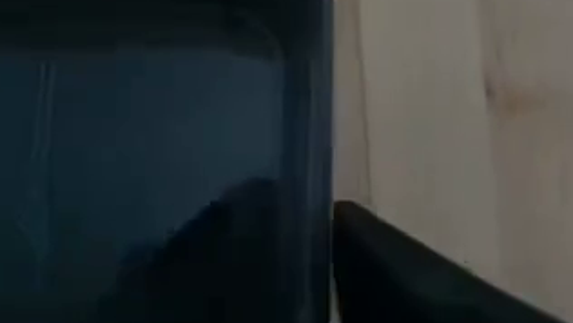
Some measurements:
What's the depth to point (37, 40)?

Maybe 18.9 cm.

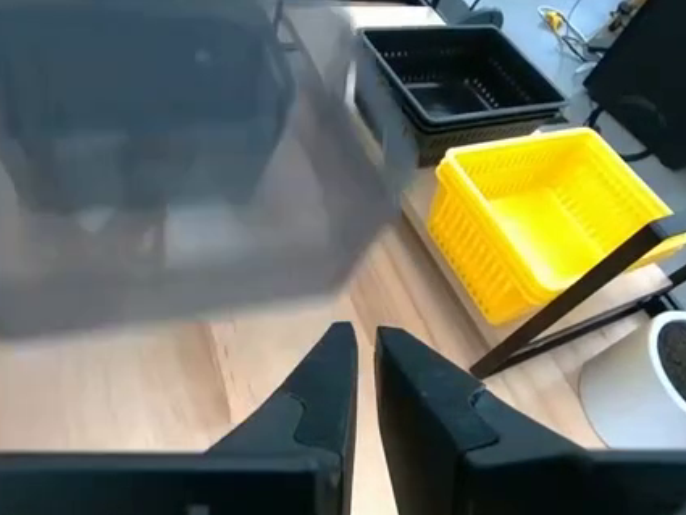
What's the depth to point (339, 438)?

Maybe 6.2 cm.

